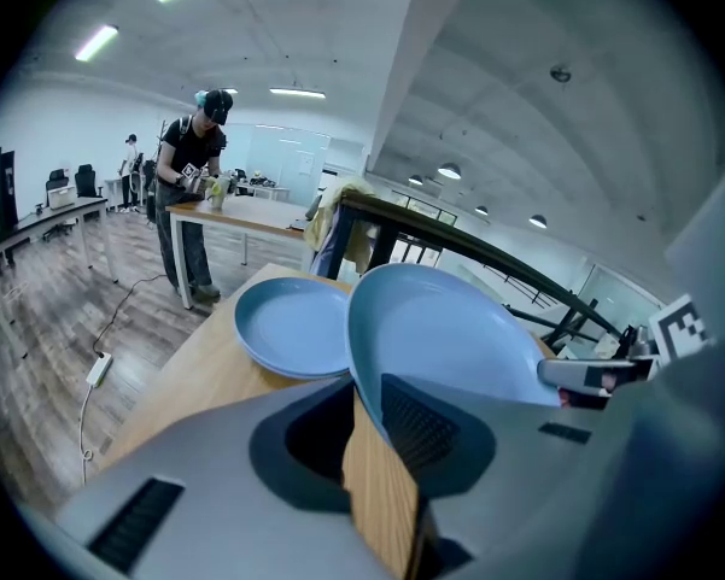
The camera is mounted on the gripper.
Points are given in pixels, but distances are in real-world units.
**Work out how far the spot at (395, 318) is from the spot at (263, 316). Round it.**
Straight line: 10 inches.

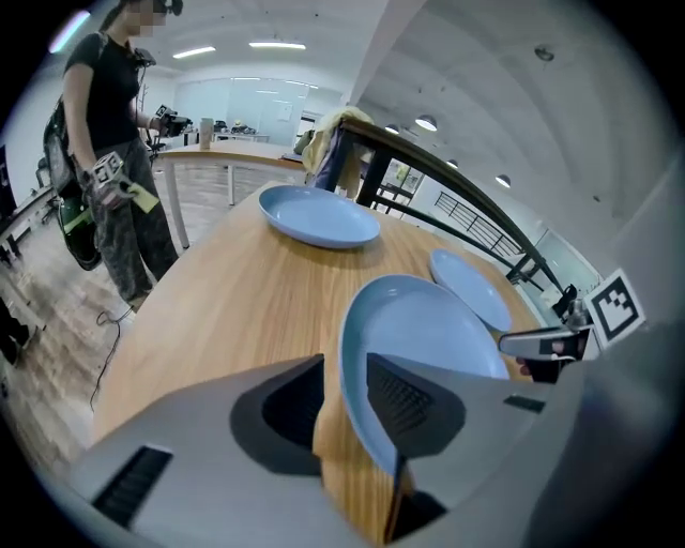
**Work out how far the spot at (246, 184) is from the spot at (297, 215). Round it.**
Straight line: 105 inches.

